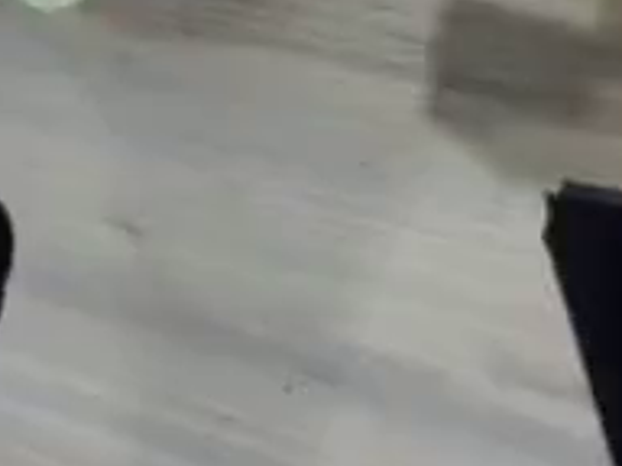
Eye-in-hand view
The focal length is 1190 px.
point (x=367, y=199) observed depth: 38.4cm
point (x=477, y=354) observed depth: 38.6cm
point (x=526, y=76) observed depth: 35.1cm
point (x=565, y=24) observed depth: 34.2cm
point (x=380, y=302) observed depth: 39.4cm
point (x=370, y=435) observed depth: 41.1cm
